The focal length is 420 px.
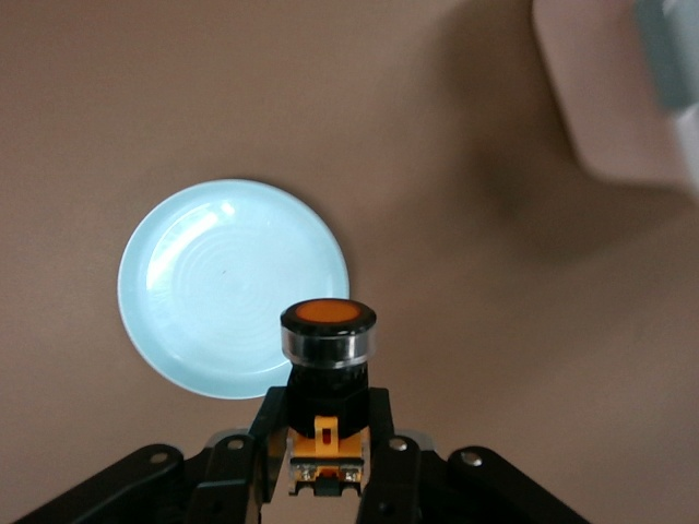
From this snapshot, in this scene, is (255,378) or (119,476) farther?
(255,378)

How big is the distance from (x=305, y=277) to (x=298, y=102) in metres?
0.147

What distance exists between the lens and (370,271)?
38.1 centimetres

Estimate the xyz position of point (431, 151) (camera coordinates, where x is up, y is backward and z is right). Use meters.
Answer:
(0.101, -0.368, 0.069)

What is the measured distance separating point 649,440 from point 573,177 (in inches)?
11.90

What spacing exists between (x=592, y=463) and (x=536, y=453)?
0.068 metres

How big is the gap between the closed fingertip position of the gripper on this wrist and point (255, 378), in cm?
22.8

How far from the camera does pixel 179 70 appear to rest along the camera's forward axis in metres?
0.332

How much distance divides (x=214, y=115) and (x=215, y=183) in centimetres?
5.7

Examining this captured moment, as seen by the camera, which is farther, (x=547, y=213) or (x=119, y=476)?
(x=547, y=213)

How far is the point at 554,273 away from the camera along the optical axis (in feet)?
1.325

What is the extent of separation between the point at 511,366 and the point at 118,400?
1.210 feet

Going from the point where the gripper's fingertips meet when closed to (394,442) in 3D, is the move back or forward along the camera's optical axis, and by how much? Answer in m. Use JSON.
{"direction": "back", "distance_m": 0.046}

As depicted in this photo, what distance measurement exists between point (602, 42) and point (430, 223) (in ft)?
0.582

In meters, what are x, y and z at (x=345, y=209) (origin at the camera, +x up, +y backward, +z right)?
(0.050, -0.368, -0.006)

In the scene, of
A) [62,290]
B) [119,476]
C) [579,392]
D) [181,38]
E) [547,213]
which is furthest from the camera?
[579,392]

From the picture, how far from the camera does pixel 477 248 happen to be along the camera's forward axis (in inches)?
15.34

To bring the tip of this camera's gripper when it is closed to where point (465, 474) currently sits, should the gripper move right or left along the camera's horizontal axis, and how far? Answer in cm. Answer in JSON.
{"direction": "right", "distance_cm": 3.8}

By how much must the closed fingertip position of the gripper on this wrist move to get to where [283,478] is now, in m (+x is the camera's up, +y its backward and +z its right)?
(-0.142, -0.241, -0.057)

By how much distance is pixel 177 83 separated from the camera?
0.333m

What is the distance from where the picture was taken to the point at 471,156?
1.224ft

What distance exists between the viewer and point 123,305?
13.51 inches

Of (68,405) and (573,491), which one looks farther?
(573,491)

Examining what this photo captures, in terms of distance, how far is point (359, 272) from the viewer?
1.247 feet

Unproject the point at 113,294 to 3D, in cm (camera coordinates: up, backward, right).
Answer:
(-2.3, -35.7, -20.4)

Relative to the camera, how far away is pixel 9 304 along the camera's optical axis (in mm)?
348

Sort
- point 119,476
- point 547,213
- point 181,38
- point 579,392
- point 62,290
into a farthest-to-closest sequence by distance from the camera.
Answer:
1. point 579,392
2. point 547,213
3. point 62,290
4. point 181,38
5. point 119,476
